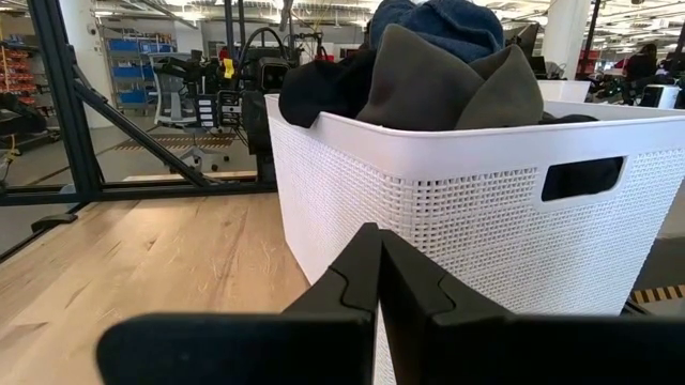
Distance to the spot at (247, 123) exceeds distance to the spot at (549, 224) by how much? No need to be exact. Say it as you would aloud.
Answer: three hundred forty-two millimetres
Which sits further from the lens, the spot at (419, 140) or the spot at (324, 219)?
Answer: the spot at (324, 219)
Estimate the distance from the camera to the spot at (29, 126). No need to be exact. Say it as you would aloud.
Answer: eight hundred fifty-eight millimetres
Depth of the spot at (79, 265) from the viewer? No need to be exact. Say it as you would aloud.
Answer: four hundred seventy-one millimetres
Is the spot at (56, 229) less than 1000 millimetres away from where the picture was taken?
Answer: yes
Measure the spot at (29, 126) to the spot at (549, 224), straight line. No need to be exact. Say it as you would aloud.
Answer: one thousand one hundred twenty-nine millimetres
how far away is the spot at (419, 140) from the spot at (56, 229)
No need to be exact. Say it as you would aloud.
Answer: six hundred sixty-five millimetres
